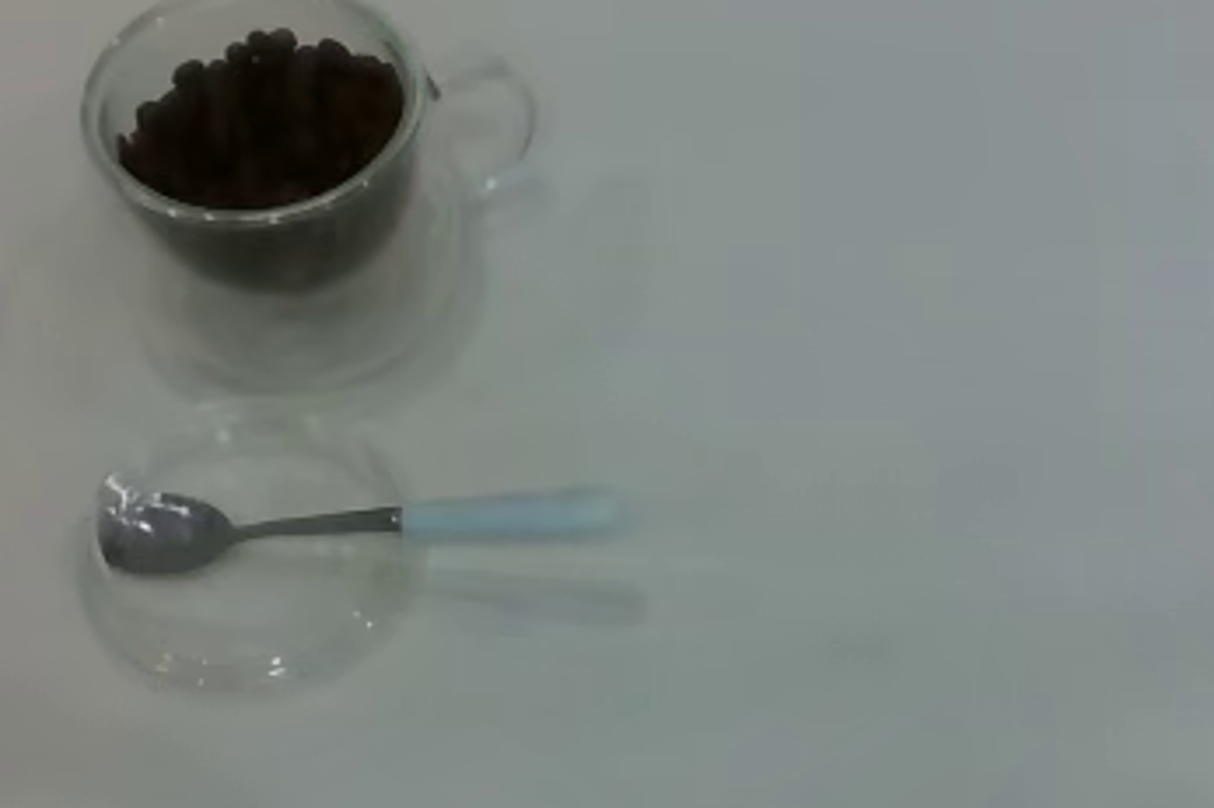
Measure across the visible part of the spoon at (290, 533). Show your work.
Actual size ≈ 13.5 cm
Edge pixels: (96, 533), (610, 533)
Size in pixels = 610 - 96 = 514 px
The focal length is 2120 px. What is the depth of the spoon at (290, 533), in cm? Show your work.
Distance = focal length · actual size / size in pixels = 2120 · 13.5 / 514 = 55.7 cm
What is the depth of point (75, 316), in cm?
60.9
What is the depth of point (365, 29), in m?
0.561
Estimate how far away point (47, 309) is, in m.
0.611
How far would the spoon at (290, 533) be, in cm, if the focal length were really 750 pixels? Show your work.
Distance = focal length · actual size / size in pixels = 750 · 13.5 / 514 = 19.7 cm
